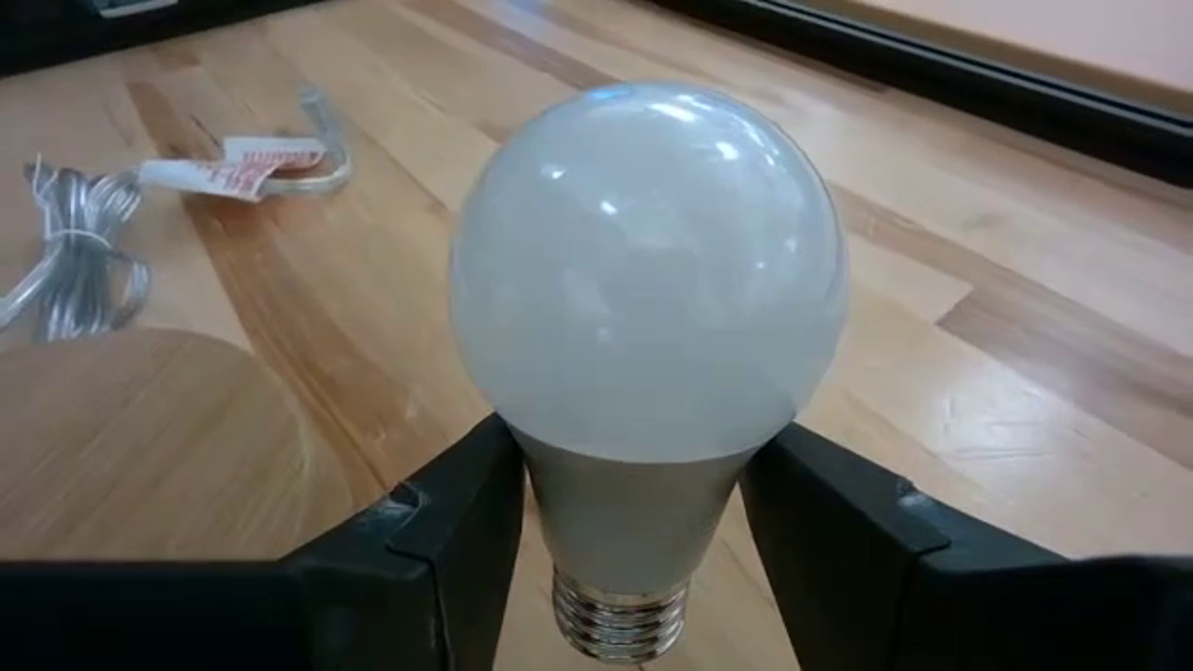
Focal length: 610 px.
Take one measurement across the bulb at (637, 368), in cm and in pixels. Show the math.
Physical size: about 4.5 cm
Edges: (504, 416), (845, 295)
Apparent size = sqrt((845 - 504)^2 + (416 - 295)^2) = 362 px
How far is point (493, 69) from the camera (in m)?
0.376
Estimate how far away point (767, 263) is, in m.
0.069
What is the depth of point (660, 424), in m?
0.071
